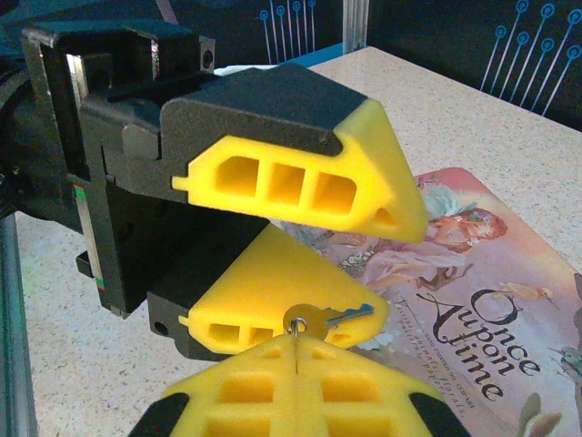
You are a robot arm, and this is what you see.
The vector from the key located at 328,318 to the tin located at 491,300 has a length of 0.168m.
Judging by eye, the key located at 328,318 is 0.115m from the camera.
Of the tin located at 491,300 and the surface at 418,240, the camera is closer to the surface at 418,240.
In terms of distance to the camera, between the surface at 455,132 and the surface at 395,241 the larger belongs to the surface at 455,132.
The direct distance between the surface at 395,241 and the surface at 314,137 works out to 0.211m.
Between the surface at 314,137 and the surface at 165,214, the one that lies farther from the camera is the surface at 165,214.
The surface at 51,360 lies at roughly 0.315m from the camera.
